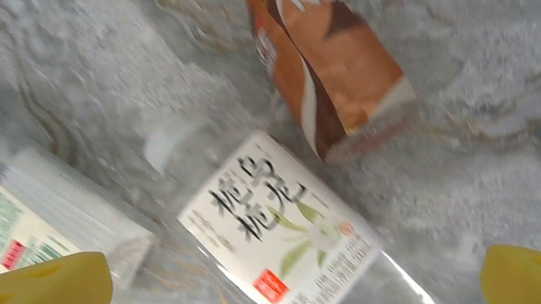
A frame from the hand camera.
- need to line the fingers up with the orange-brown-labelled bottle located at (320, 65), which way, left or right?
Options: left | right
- right
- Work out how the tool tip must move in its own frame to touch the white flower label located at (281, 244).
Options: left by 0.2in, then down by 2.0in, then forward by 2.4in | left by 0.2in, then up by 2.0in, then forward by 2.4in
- left by 0.2in, then down by 2.0in, then forward by 2.4in
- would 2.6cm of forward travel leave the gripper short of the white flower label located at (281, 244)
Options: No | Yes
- Yes
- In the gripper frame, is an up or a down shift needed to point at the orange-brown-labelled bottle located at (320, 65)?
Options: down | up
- up
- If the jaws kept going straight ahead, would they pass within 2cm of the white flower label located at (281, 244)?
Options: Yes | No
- No
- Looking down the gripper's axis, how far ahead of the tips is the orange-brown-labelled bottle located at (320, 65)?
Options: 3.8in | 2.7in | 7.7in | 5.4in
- 3.8in
